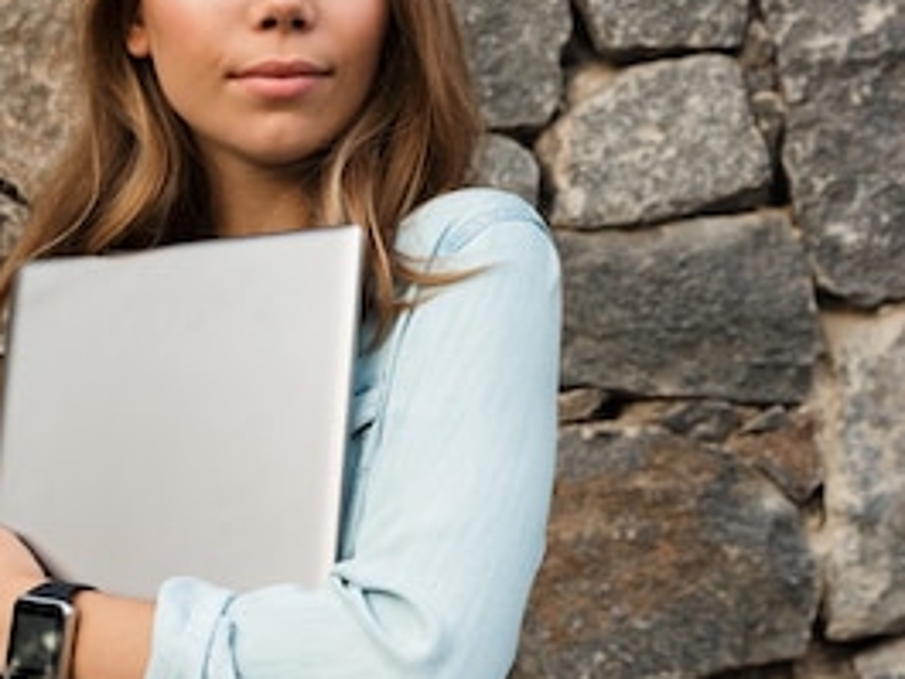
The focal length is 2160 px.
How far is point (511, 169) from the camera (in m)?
2.164
